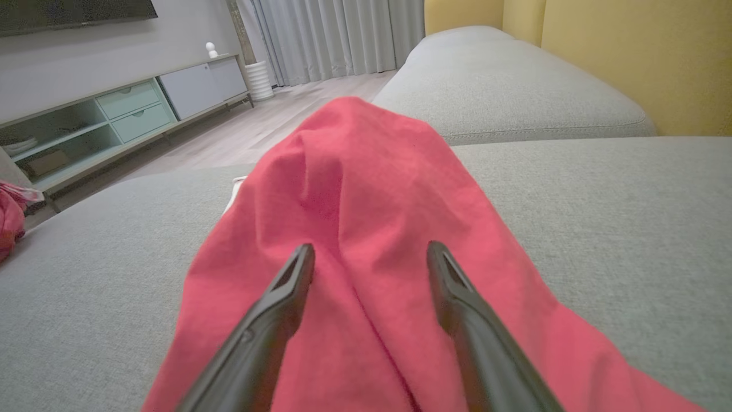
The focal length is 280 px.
Q1. Has the spot at (397, 36) got more than 430 cm of space between it and the camera? Yes or no?
A1. No

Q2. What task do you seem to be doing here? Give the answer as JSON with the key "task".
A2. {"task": "handling a red cloth or garment on a sofa, possibly to pick it up or fold it"}

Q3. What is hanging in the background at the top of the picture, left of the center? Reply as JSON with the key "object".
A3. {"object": "grey curtains"}

Q4. So how far away from us is the spot at (129, 269) in this picture? Round it. Tell me briefly.
A4. Estimated at 24 cm.

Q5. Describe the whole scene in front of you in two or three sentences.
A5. A red piece of fabric lies on a grey upholstered sofa with yellow back cushions, and two dark gripper fingers reach in over it from the bottom. Behind the sofa is a room with a pale wooden floor, a low cabinet with light green drawers, a white pot and grey curtains. Part of a dark screen shows on the wall at the top left.

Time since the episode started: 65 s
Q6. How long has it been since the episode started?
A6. It has been 65 seconds since the episode started.

Q7. please estimate depth for the spot at (542, 295)
Round it. Answer in a sentence.
A7. The spot at (542, 295) sits about 13 cm away.

Q8. For this image, determine the depth of the low sideboard at pixel (131, 102). Round it. Tell me briefly.
A8. 177 cm.

